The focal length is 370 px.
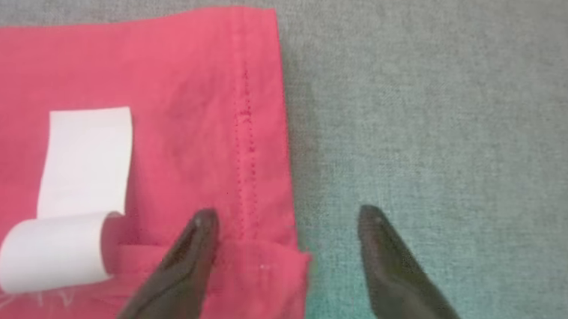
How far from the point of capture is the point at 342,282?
126mm

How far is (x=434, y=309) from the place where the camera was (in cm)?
7.1

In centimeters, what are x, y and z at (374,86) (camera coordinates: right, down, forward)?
(3.6, -2.9, 15.1)

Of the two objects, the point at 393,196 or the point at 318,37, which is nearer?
the point at 393,196

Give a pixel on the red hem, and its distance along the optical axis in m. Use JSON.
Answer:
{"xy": [260, 114], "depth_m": 0.124}

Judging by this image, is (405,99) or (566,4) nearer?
(405,99)

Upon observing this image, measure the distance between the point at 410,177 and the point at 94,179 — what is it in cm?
11.0

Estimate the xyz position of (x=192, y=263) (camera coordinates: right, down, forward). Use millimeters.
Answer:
(-22, 25, 85)

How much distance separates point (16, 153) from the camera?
0.399 ft

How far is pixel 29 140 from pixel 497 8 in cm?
19.7

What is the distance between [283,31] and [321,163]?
2.31 inches

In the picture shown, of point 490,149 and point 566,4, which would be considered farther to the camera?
point 566,4

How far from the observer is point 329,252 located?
128 millimetres

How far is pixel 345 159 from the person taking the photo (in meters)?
0.14

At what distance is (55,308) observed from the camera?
10.9 centimetres

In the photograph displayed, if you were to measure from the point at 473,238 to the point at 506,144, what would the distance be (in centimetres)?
4.2

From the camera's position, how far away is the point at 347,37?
0.16 metres

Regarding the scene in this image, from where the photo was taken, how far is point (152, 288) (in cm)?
7.7

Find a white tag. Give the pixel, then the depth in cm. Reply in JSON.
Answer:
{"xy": [84, 166], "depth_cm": 11.9}
